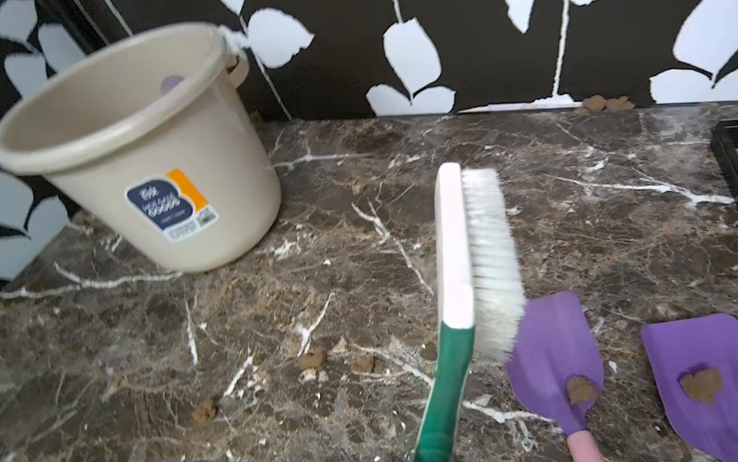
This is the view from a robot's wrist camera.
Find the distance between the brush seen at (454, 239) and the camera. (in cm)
Approx. 13.6cm

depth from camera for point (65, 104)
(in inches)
Approx. 17.9in

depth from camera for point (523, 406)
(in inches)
Approx. 10.7in

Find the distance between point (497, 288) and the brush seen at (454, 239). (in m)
Approx. 0.023m

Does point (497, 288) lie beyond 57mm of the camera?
Yep

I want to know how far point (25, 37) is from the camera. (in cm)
Approx. 66.1cm

